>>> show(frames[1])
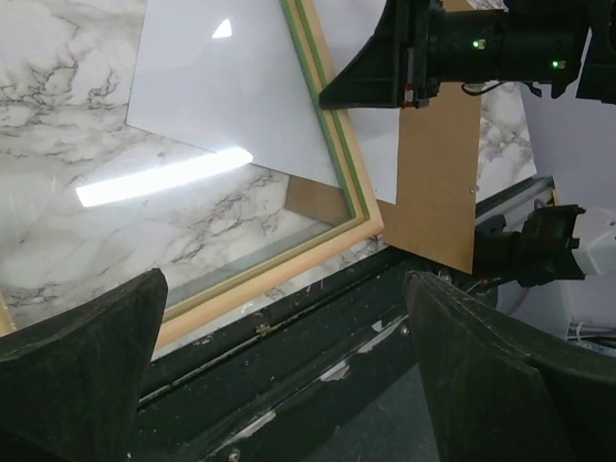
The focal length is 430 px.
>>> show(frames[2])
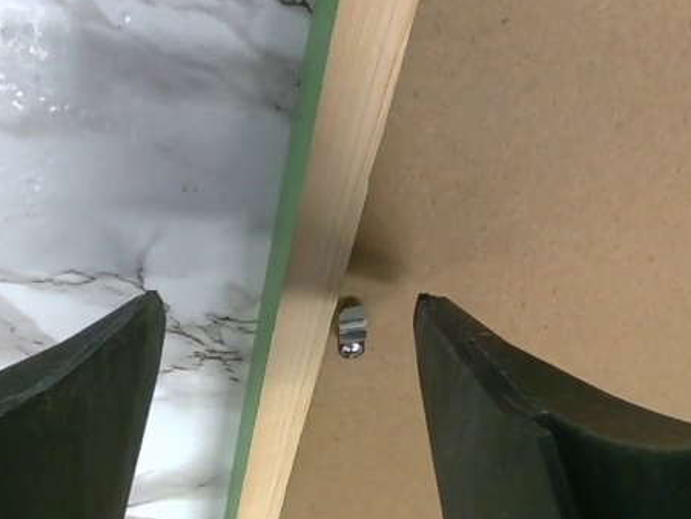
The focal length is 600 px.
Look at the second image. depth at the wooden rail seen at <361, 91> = 11.9 cm
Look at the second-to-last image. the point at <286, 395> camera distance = 40.2 cm
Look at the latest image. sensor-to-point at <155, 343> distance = 13.9 cm
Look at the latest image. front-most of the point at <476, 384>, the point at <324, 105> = The point at <476, 384>
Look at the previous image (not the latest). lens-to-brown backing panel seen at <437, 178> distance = 56.5 cm
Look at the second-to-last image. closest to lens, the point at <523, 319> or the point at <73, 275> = The point at <73, 275>
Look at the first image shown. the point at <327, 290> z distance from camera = 44.6 cm
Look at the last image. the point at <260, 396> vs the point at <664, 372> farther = The point at <664, 372>
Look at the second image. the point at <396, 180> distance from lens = 14.9 cm
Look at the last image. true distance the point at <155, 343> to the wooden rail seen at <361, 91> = 7.4 cm
